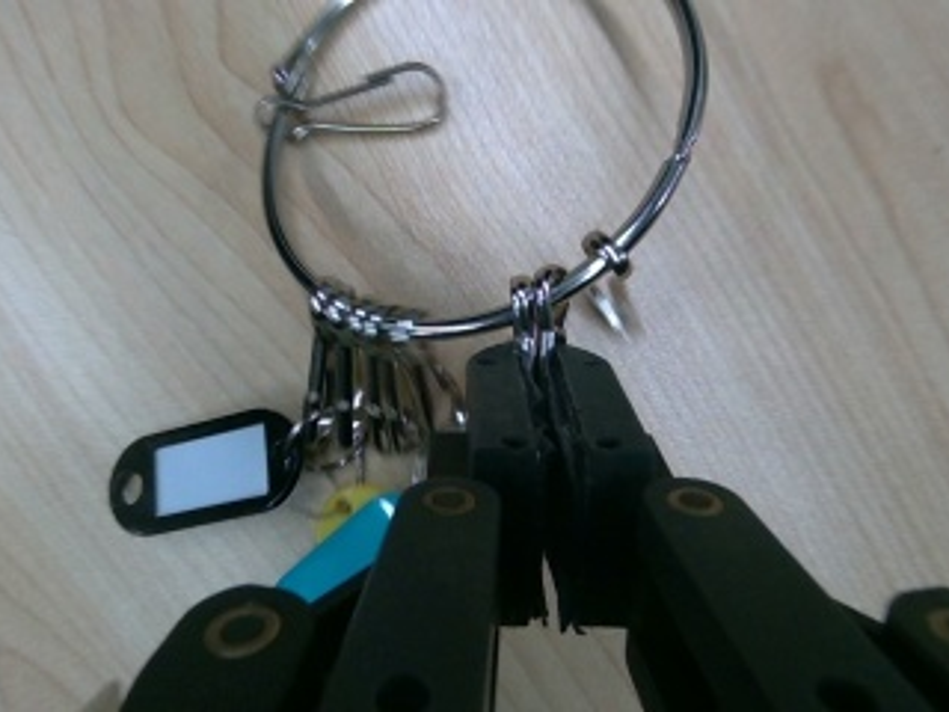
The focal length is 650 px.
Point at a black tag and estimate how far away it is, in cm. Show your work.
Location: (203, 473)
Endpoints: (109, 497), (294, 451)
Size in the image = √((294 - 109)² + (497 - 451)²) = 191 px
Physical size ≈ 4.2 cm
Distance from the camera = focal length × physical size / size in the image = 650 × 4.2 / 191 = 14.3 cm
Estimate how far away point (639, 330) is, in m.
0.137
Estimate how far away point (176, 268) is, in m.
0.139
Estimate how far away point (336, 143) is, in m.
0.137
